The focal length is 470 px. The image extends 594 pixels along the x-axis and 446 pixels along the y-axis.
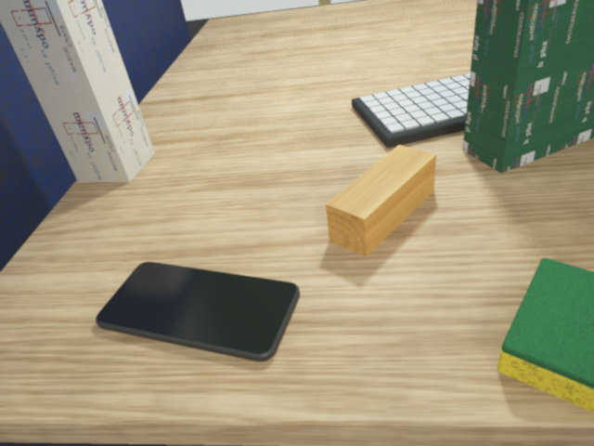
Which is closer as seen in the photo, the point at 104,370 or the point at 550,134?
the point at 104,370

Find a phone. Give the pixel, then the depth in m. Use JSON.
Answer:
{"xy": [202, 309], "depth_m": 0.371}

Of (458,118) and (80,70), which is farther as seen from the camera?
(458,118)

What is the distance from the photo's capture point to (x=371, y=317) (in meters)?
0.354

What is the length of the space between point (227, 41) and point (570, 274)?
85.9cm

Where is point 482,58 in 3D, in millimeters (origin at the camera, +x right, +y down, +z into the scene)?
(178, -158, 450)

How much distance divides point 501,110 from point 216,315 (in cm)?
32.6

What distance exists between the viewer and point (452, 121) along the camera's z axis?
21.84 inches

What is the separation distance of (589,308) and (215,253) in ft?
0.979

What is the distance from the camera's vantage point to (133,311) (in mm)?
379

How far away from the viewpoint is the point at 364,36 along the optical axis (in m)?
0.901

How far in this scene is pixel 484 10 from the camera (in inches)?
16.80

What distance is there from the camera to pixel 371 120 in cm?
58.4

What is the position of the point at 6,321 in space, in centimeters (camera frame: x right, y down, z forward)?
(-24.9, 8.4, 40.1)

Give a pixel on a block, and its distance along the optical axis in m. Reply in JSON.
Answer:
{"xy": [380, 199], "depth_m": 0.402}

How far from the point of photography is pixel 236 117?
0.677m

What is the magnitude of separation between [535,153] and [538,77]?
86 mm

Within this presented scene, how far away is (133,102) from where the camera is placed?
1.856 feet

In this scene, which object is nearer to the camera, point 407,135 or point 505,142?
point 505,142
